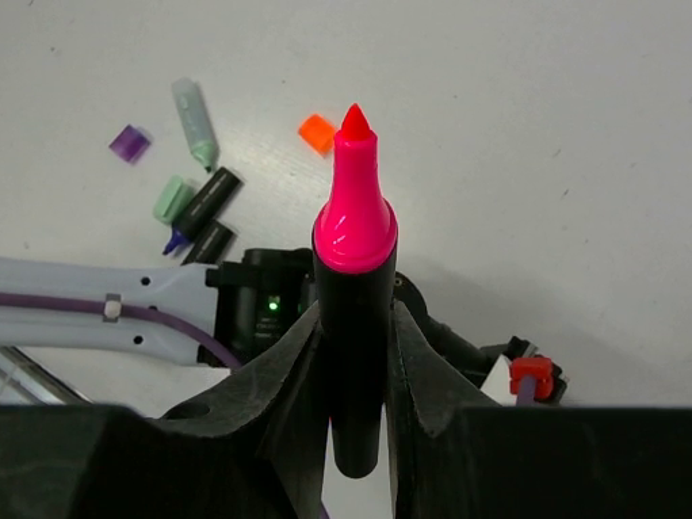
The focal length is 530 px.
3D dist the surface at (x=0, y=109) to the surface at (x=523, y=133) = 55.3 centimetres
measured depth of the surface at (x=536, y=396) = 26.0 centimetres
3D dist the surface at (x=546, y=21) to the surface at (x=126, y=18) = 43.2 centimetres
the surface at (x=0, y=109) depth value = 59.5 centimetres
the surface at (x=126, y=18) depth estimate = 57.4 centimetres
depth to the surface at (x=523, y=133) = 45.2 centimetres
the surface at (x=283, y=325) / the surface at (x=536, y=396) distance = 16.3 centimetres
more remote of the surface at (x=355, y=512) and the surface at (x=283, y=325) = the surface at (x=355, y=512)
